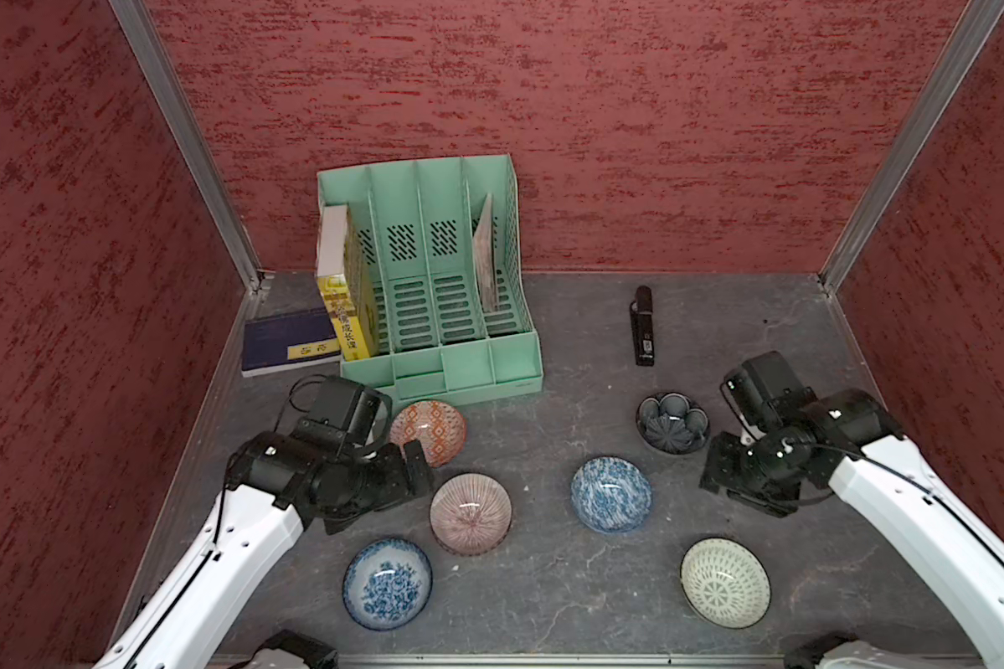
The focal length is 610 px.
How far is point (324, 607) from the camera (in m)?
0.831
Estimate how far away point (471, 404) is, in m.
1.029
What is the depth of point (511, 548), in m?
0.882
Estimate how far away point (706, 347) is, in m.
1.125
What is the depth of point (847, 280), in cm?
123.4
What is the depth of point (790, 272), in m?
1.253
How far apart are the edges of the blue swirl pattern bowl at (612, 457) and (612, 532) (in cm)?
10.9
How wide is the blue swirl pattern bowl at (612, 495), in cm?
12.3
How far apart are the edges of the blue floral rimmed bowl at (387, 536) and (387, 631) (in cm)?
12.0
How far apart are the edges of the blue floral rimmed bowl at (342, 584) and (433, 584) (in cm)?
12.2
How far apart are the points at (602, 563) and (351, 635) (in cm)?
35.7
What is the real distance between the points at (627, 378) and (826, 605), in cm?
44.7
